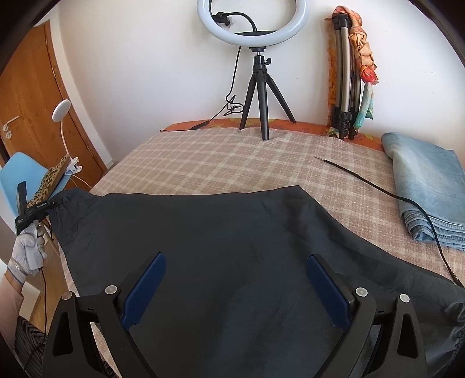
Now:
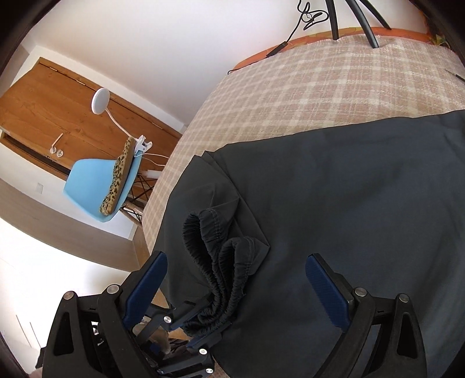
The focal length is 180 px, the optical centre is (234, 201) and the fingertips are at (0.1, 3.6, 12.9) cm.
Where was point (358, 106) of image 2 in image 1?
[219, 183]
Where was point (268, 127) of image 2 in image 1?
[162, 187]
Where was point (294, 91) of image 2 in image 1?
[188, 166]
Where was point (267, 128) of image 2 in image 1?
[162, 188]
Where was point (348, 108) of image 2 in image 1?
[212, 184]
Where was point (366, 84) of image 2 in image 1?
[234, 169]
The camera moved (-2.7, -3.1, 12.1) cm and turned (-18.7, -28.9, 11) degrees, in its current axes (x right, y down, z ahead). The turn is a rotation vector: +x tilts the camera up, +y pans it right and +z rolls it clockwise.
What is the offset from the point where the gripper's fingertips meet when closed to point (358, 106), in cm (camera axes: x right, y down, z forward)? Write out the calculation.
In image 1: (219, 183)
Lens distortion: too large to triangulate
Estimated depth ≈ 13.9 cm
Right of the camera ≈ 13.4 cm
Down from the camera ≈ -10.3 cm
Offset = (right, down, depth) - fingertips = (13.4, -10.3, 13.9) - (0.1, 3.6, 12.9) = (13.3, -13.9, 1.0) cm
Would closing now pinch that exact spot? no
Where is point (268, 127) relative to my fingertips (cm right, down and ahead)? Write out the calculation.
In image 1: (162, 187)
Lens distortion: too large to triangulate
Estimated depth ≈ 22.9 cm
Right of the camera ≈ 4.6 cm
Down from the camera ≈ -10.2 cm
Offset = (right, down, depth) - fingertips = (4.6, -10.2, 22.9) - (0.1, 3.6, 12.9) = (4.5, -13.8, 10.0) cm
Would closing now pinch that exact spot? no
